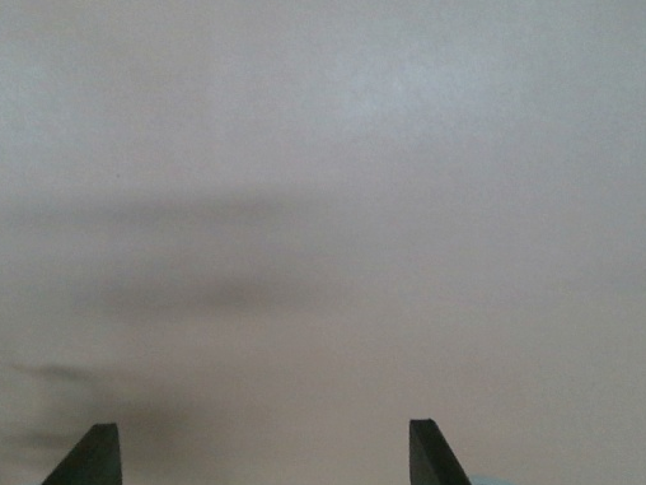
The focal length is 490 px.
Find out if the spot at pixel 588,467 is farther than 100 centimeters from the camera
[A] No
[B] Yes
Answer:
[A] No
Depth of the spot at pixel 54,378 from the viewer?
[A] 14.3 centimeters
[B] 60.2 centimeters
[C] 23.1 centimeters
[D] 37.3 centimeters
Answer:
[B] 60.2 centimeters
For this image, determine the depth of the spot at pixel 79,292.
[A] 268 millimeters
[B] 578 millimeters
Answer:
[B] 578 millimeters
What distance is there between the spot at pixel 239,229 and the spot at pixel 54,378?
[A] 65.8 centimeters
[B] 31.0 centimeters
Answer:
[B] 31.0 centimeters
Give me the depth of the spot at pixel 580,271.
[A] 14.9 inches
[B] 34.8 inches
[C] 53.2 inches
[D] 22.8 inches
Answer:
[D] 22.8 inches
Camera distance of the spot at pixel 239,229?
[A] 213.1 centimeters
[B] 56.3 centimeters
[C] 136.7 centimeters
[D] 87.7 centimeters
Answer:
[B] 56.3 centimeters
